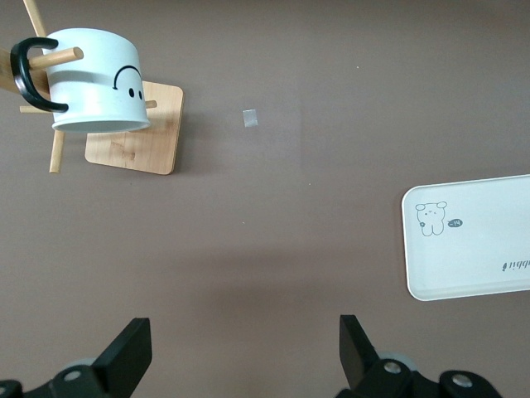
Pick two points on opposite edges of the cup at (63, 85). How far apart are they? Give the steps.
True span ≈ 10.9 cm
Edges: (21, 93), (140, 73)
Span in the image = √((140 − 21)² + (93 − 73)²) = 121 px
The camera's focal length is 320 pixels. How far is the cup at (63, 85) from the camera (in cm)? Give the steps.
Distance from the camera = focal length × true span / span in the image = 320 × 10.9 / 121 = 28.8 cm
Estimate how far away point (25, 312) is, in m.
0.61
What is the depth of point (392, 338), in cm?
61.6
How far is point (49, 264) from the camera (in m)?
0.60
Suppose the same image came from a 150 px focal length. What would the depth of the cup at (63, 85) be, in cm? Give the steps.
Distance from the camera = focal length × true span / span in the image = 150 × 10.9 / 121 = 13.5 cm
